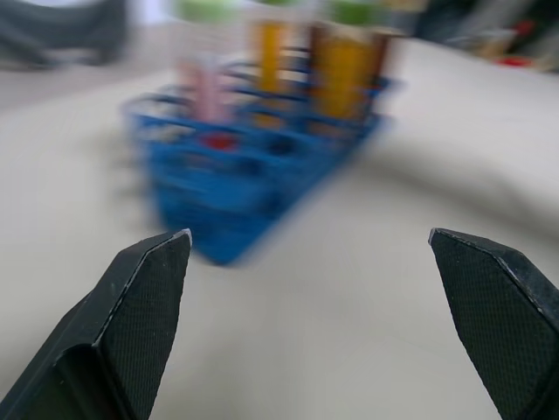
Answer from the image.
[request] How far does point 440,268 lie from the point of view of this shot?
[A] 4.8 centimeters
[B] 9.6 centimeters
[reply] [B] 9.6 centimeters
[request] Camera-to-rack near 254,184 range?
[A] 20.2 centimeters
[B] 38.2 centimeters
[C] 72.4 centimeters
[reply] [A] 20.2 centimeters
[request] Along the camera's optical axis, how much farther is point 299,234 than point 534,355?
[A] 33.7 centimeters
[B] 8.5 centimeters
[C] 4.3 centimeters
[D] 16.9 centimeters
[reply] [D] 16.9 centimeters
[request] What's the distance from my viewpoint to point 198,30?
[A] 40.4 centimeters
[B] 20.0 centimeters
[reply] [B] 20.0 centimeters
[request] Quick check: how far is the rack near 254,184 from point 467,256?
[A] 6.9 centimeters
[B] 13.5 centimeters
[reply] [B] 13.5 centimeters
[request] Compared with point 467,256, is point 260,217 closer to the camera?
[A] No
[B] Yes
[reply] [A] No
